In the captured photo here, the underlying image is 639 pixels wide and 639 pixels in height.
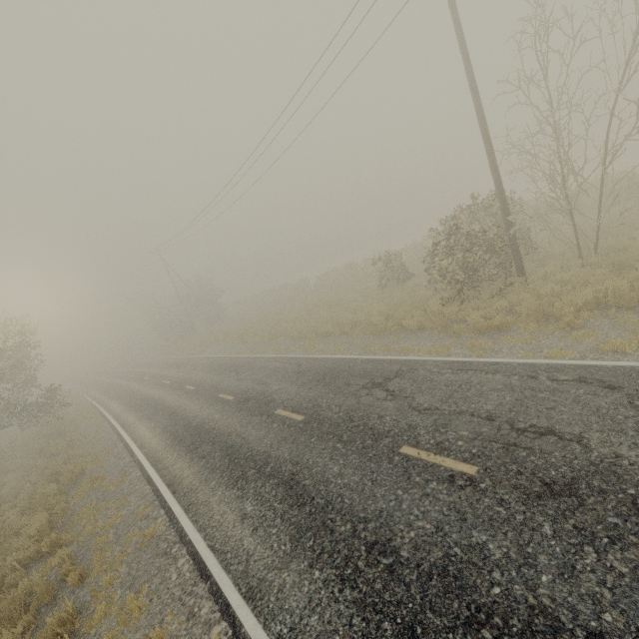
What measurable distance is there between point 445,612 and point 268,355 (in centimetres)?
1443

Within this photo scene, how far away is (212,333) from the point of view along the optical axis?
110 feet

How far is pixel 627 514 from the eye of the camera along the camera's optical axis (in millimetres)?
3783

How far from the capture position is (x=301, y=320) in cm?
2236

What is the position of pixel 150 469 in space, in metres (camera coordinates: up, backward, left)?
(-4.92, -10.47, 5.55)

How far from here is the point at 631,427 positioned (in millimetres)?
4801

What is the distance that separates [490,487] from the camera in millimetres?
4816

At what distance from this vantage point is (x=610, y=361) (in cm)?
639

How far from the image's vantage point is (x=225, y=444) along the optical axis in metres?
9.70

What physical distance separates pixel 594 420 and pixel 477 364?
308 centimetres

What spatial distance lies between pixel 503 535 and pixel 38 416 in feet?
90.1

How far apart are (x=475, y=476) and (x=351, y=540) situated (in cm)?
220

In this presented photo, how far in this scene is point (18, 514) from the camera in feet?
37.9

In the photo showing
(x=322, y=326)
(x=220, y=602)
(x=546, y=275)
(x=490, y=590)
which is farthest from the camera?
(x=322, y=326)

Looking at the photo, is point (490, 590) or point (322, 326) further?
point (322, 326)

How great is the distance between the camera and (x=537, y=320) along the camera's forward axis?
9359 mm

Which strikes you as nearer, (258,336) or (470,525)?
(470,525)

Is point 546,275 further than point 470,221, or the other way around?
point 470,221

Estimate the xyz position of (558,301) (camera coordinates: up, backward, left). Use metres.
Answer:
(0.57, -9.86, -7.38)

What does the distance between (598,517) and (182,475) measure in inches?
365

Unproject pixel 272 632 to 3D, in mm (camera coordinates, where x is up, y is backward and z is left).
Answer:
(-4236, -4324, 642)

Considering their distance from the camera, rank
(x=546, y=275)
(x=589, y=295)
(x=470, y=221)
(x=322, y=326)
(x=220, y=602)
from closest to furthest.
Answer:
1. (x=220, y=602)
2. (x=589, y=295)
3. (x=546, y=275)
4. (x=470, y=221)
5. (x=322, y=326)
